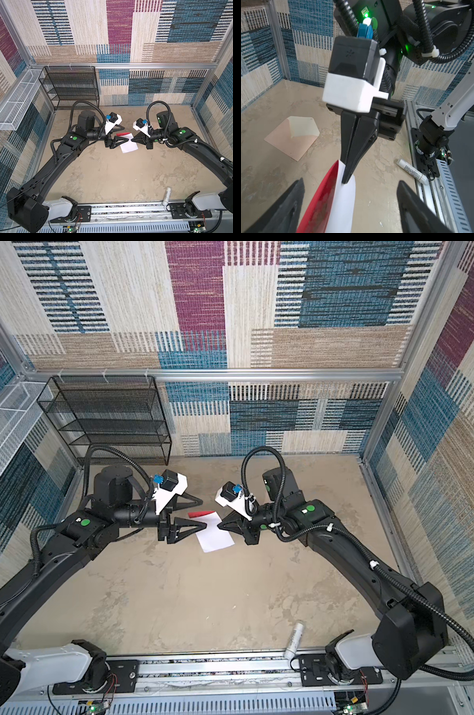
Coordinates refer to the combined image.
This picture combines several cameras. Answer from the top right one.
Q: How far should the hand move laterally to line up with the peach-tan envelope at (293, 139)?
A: Left by 20.4 centimeters.
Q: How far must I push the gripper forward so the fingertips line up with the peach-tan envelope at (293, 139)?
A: 33.7 centimeters.
